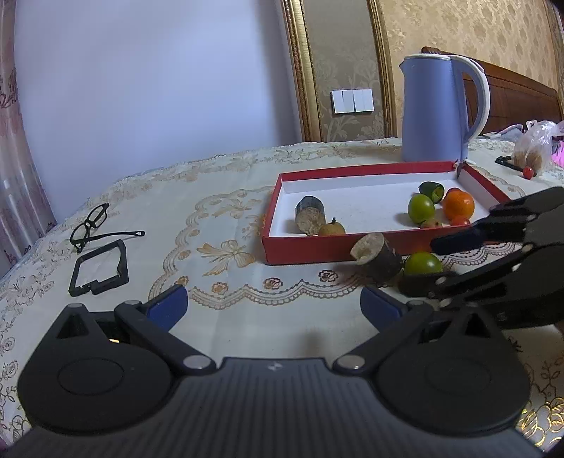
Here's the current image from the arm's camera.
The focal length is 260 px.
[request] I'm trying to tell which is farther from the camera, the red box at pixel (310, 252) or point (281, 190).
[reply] That would be point (281, 190).
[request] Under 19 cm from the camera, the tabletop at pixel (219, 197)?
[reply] No
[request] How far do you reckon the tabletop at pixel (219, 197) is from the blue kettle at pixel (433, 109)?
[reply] Around 43.8 cm.
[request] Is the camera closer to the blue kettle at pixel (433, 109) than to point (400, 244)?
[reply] No
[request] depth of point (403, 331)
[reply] Roughly 7.3 cm.
